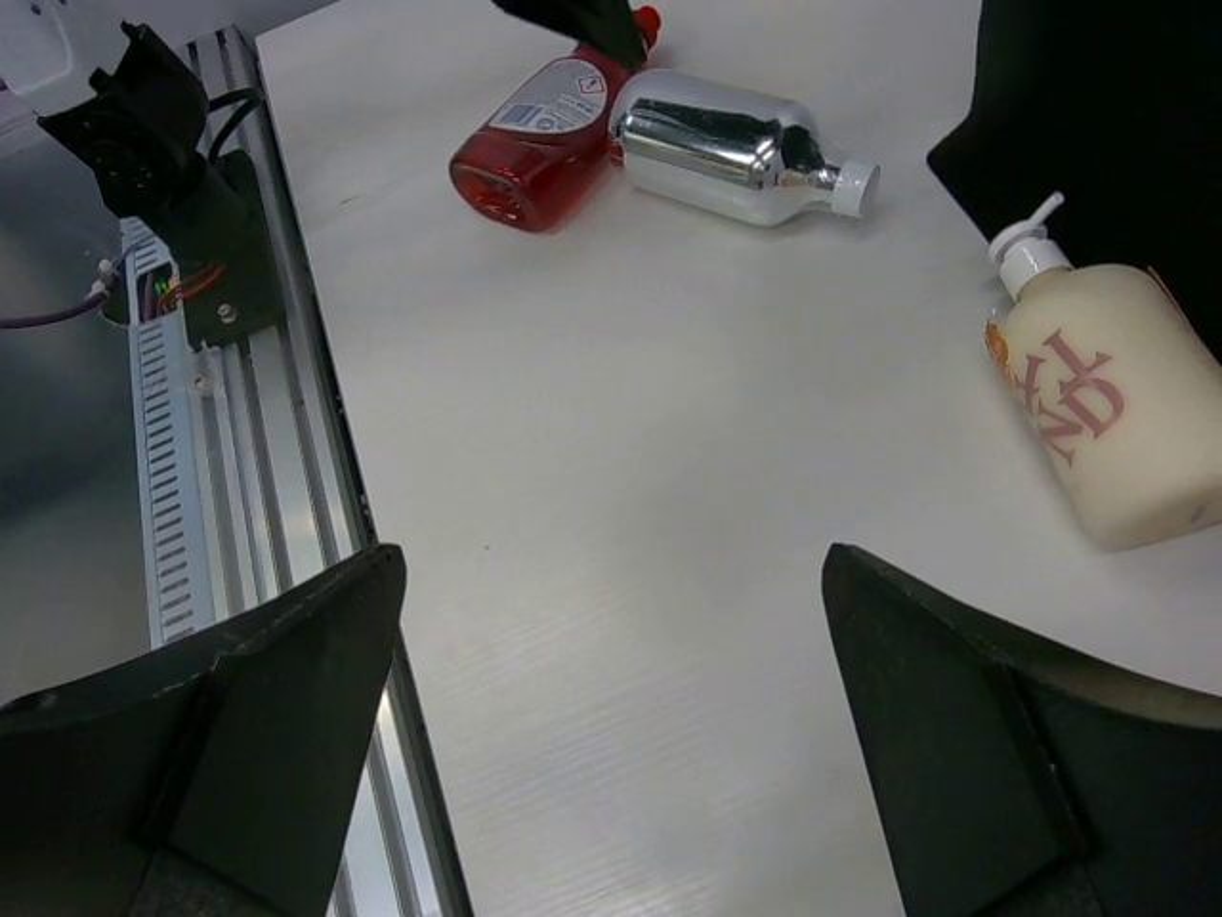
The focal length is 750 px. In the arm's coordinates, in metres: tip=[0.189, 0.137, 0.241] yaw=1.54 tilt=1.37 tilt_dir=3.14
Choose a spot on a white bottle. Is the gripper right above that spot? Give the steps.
White bottle: at (1114, 377)
Going straight down, the gripper lands at: (692, 741)
Gap right in the image ≈ 0.189 m
Gap up in the image ≈ 0.126 m
Image right, in the arm's axes = (cos(yaw), sin(yaw)) = (cos(1.54), sin(1.54)) = (0.031, 1.000)
Image up, in the arm's axes = (-sin(yaw), cos(yaw)) = (-1.000, 0.031)
Move = gap right × image right + gap up × image up = 0.189 × (0.031, 1.000) + 0.126 × (-1.000, 0.031) = (-0.120, 0.193) m
New position = tip + move = (0.189, 0.137) + (-0.120, 0.193) = (0.069, 0.330) m
Distance to move = √((-0.120)² + 0.193²) = 0.227 m
Lined up (within 0.02 m)? 0.227 ≥ 0.02, so no
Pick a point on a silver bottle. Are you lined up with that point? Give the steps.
Silver bottle: at (739, 153)
Going straight down, the gripper lands at: (692, 741)
Gap right in the image ≈ 0.050 m
Gap up in the image ≈ 0.321 m
Image right, in the arm's axes = (cos(yaw), sin(yaw)) = (cos(1.54), sin(1.54)) = (0.031, 1.000)
Image up, in the arm's axes = (-sin(yaw), cos(yaw)) = (-1.000, 0.031)
Move = gap right × image right + gap up × image up = 0.050 × (0.031, 1.000) + 0.321 × (-1.000, 0.031) = (-0.319, 0.060) m
New position = tip + move = (0.189, 0.137) + (-0.319, 0.060) = (-0.130, 0.197) m
Distance to move = √((-0.319)² + 0.060²) = 0.325 m
Lined up (within 0.02 m)? 0.325 ≥ 0.02, so no
